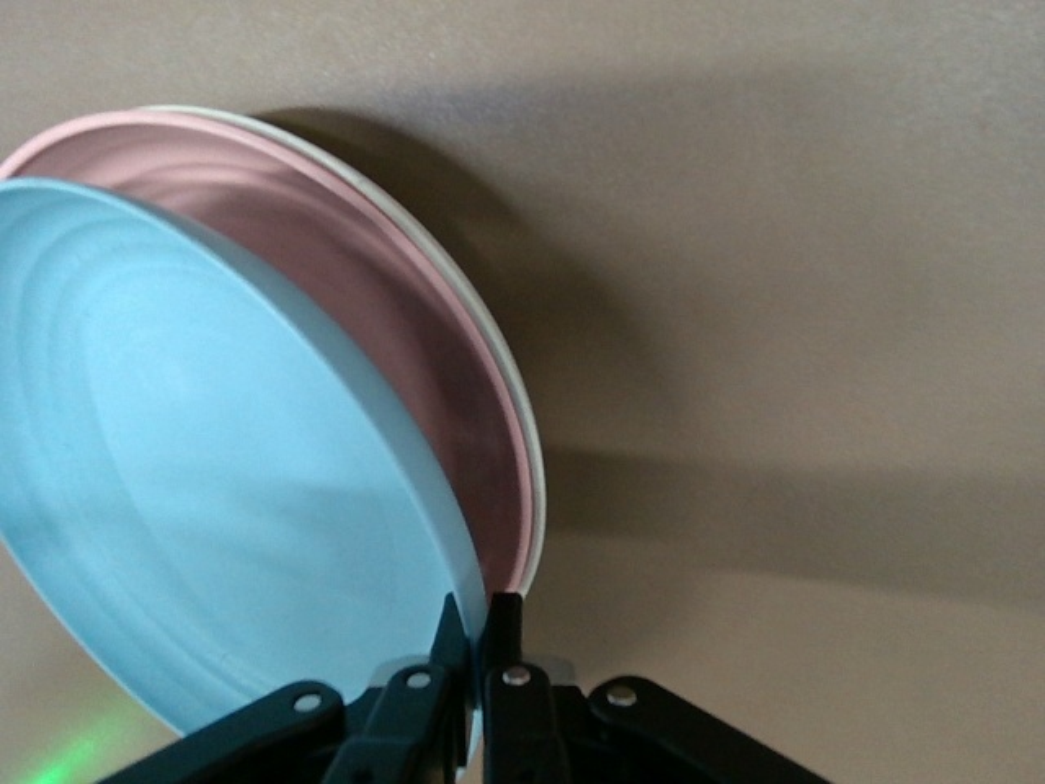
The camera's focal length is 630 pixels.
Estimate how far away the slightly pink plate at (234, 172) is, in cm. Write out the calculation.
Actual span ~ 14.0 cm
Edges: (108, 112), (543, 483)
Apparent span = sqrt((543 - 108)**2 + (483 - 112)**2) = 572 px
Distance = focal length * actual span / apparent span = 630 * 14.0 / 572 = 15.4 cm
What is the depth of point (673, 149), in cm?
14.8
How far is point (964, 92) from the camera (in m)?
0.13
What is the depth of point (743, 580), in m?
0.19
